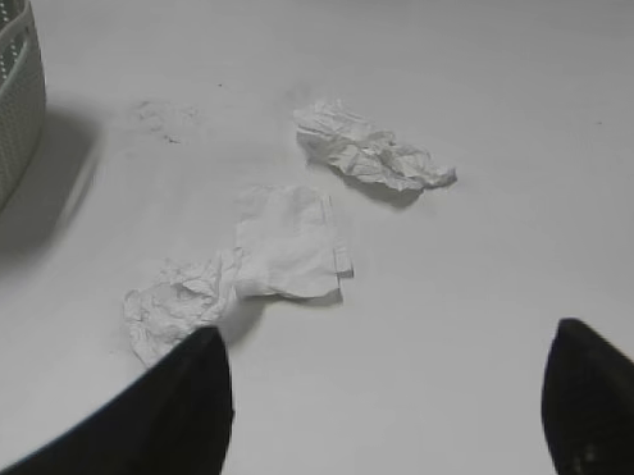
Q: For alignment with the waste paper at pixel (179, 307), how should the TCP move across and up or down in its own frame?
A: It's 11.1 cm to the left and 9.9 cm down in the gripper's frame.
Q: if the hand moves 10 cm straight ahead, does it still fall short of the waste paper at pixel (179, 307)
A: yes
